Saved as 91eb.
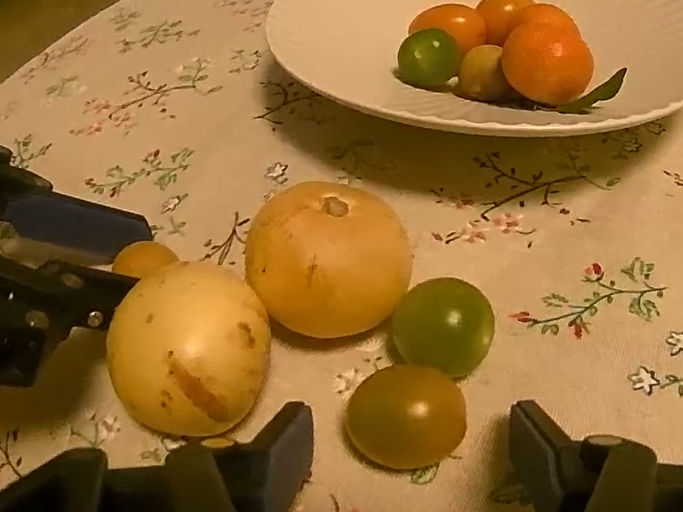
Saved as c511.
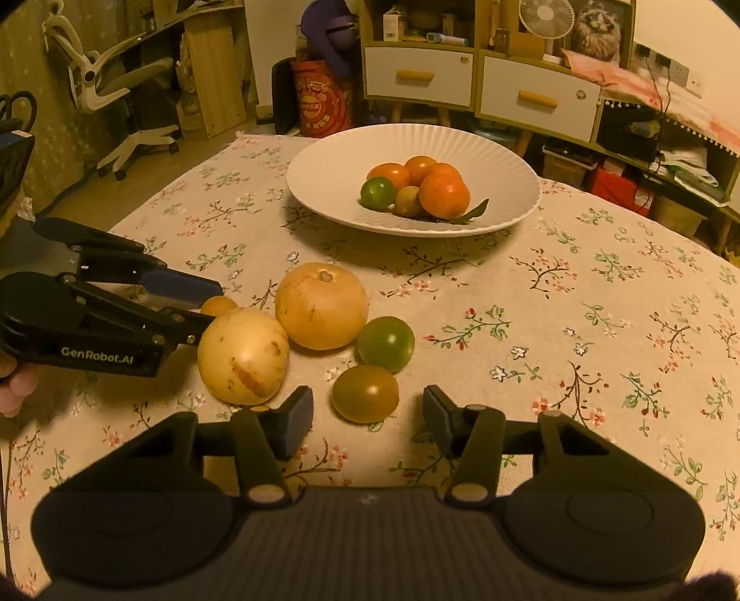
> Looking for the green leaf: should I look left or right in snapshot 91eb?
right
